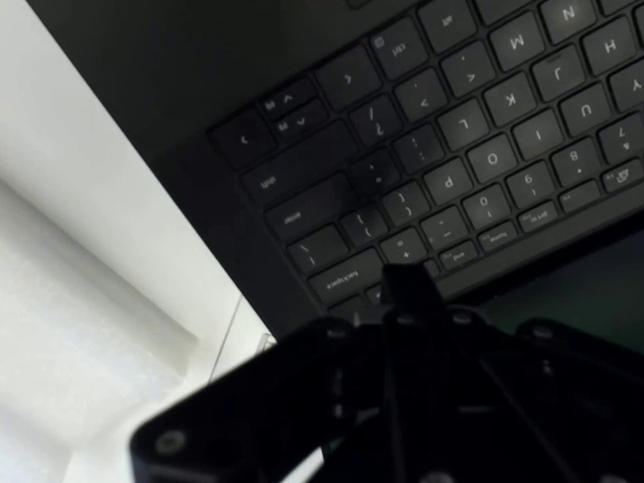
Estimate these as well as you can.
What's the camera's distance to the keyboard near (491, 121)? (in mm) 187
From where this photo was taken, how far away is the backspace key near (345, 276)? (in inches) 8.3
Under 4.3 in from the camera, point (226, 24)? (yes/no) No.
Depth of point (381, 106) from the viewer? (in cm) 18.1
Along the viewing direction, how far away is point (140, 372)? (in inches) 8.6
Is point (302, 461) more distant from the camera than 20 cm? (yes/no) No.
